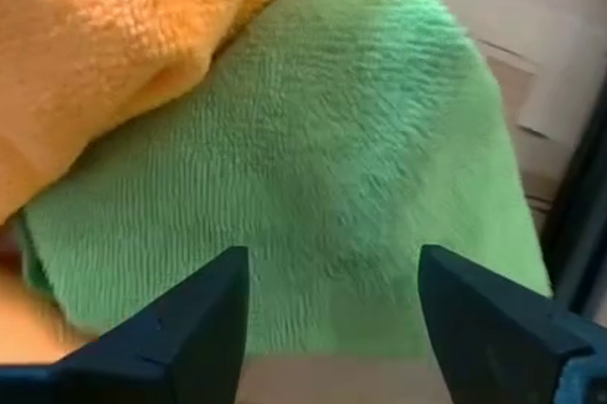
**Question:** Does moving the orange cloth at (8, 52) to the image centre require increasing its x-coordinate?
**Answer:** yes

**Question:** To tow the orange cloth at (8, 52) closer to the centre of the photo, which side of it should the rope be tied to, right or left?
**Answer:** right

